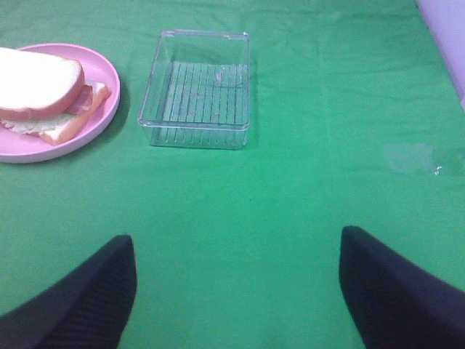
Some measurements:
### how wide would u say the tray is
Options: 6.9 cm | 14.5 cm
14.5 cm

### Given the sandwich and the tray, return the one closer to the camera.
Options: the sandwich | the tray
the sandwich

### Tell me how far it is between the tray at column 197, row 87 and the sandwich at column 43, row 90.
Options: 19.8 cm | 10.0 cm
19.8 cm

